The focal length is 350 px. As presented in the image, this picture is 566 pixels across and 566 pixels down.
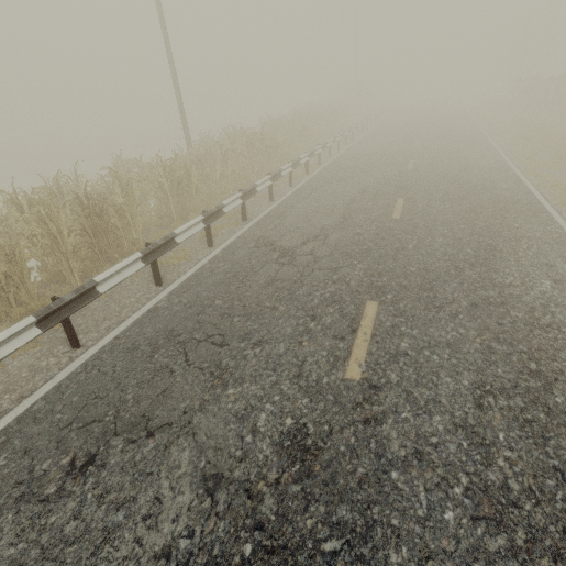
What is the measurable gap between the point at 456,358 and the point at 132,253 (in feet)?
23.6

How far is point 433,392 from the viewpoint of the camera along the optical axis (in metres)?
3.90

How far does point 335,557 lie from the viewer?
2.56 m

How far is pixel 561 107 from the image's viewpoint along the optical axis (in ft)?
84.8

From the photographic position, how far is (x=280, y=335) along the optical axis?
4910 millimetres

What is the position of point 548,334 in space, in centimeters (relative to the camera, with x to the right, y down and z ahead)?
(349, 68, 477)

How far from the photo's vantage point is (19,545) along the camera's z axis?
2714 mm

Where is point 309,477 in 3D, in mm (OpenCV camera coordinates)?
(226, 1712, 3091)

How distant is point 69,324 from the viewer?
501cm

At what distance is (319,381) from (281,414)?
0.63 meters

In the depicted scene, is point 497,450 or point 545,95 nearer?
point 497,450

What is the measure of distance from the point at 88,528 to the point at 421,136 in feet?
76.0

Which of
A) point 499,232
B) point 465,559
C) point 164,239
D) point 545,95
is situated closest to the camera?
point 465,559

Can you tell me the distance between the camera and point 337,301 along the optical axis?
5.61 m

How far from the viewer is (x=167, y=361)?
15.1ft

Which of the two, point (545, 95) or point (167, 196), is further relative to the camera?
point (545, 95)

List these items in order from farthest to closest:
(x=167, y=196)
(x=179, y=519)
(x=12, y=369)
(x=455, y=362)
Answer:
(x=167, y=196) > (x=12, y=369) > (x=455, y=362) > (x=179, y=519)

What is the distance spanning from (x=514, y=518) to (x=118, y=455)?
347 centimetres

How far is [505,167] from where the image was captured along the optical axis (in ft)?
44.3

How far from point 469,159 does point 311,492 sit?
15515 millimetres

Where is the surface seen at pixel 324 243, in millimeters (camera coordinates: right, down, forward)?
(897, -863, 7738)

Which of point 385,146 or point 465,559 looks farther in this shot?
point 385,146
